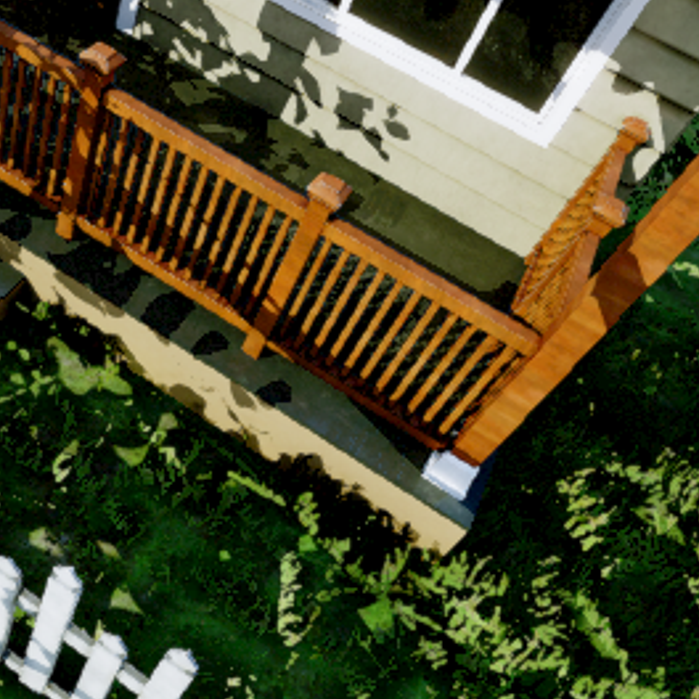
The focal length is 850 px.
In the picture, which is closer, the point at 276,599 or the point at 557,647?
the point at 276,599

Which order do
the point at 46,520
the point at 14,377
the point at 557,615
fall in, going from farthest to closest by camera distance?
the point at 557,615 → the point at 14,377 → the point at 46,520

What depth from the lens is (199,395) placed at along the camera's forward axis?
4.11 meters

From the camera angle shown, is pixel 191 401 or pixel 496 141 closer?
pixel 191 401

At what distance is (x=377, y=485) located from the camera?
4.01 meters

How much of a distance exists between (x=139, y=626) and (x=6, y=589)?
0.88m

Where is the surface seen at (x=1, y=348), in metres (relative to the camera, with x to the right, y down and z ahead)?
(-1.73, -0.01, 3.98)

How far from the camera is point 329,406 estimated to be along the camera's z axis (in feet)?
13.3

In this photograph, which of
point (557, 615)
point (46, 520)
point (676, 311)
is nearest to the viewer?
point (46, 520)

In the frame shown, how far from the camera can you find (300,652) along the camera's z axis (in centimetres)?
372

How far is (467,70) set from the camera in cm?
472

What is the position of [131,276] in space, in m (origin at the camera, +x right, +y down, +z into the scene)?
(-1.10, -0.37, 4.05)

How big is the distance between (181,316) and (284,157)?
151 cm

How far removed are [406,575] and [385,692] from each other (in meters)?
0.50

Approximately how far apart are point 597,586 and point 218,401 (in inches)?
81.5

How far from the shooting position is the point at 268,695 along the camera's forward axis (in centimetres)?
357

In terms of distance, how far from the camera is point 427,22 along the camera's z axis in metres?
4.62

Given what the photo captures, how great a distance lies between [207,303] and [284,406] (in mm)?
597

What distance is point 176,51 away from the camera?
17.2 ft

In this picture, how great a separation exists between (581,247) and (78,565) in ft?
8.43

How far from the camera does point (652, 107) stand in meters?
4.47

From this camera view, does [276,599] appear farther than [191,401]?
No

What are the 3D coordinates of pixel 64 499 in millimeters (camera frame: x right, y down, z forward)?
(-1273, 647, 3676)
